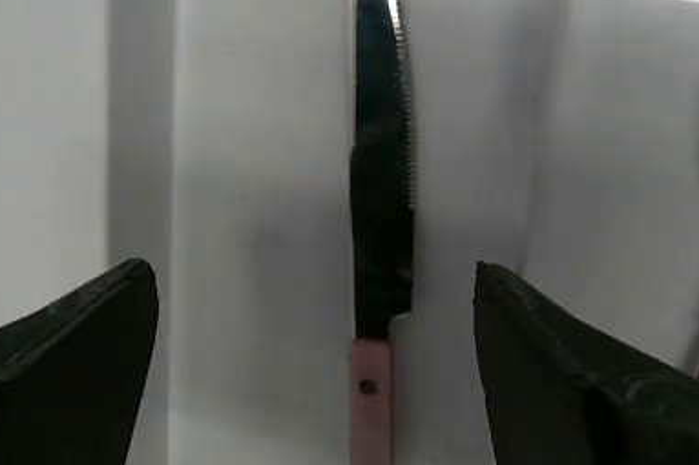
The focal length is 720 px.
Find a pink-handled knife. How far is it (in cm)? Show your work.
Position in the image: (380, 172)
Opposite edges: (354, 247), (412, 246)
Size in pixels = √((412 − 354)² + (247 − 246)²) = 58 px
Physical size ≈ 1.5 cm
Distance from the camera = focal length × physical size / size in pixels = 720 × 1.5 / 58 = 18.6 cm
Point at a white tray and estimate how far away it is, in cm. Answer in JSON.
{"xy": [134, 26], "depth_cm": 19.2}
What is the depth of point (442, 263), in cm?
18.8
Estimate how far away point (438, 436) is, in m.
0.20
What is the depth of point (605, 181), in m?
0.17
